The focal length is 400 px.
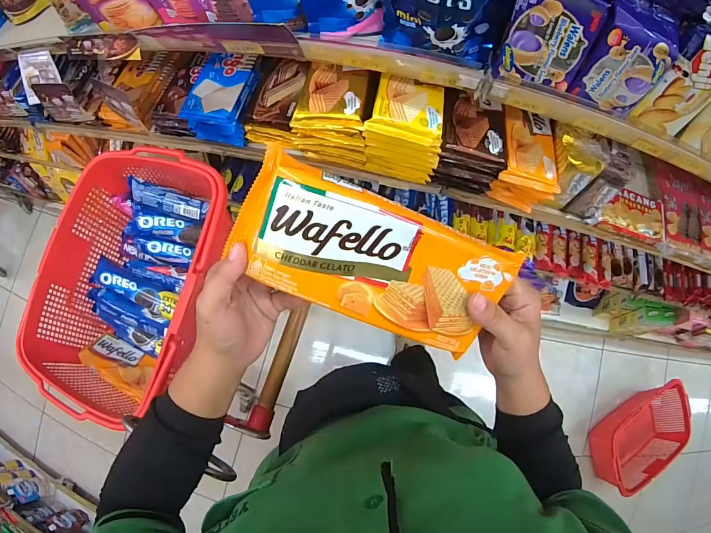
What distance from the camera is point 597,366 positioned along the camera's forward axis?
114.5cm

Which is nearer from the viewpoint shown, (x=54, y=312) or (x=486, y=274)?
(x=486, y=274)

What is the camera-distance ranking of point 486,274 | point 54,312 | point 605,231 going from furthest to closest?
point 605,231
point 54,312
point 486,274

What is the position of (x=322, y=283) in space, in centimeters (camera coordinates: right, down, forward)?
(-2.3, 1.2, 27.1)

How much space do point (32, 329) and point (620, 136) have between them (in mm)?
859

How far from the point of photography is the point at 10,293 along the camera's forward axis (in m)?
1.090

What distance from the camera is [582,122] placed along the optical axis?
388mm

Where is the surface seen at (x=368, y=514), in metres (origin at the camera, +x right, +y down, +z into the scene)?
(0.014, 0.156, 0.214)

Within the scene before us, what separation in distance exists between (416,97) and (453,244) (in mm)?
275

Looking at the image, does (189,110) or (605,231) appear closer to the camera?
(189,110)

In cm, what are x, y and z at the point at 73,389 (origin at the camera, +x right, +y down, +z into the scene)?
(-39.2, 19.0, 44.2)

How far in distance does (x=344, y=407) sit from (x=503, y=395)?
168 mm

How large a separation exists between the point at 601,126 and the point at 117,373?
2.509ft

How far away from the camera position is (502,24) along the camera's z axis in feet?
1.098

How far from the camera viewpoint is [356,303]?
280 mm

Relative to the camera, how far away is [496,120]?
0.503 m

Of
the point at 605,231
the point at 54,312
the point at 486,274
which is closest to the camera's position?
the point at 486,274

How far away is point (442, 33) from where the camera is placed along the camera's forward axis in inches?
13.25

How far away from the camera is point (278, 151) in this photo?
23.8 centimetres

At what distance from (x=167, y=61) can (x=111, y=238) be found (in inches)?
13.94

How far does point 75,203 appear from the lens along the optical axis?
1.663 ft

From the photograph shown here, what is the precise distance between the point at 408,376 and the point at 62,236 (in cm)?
55.1

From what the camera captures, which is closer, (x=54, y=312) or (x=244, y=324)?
(x=244, y=324)
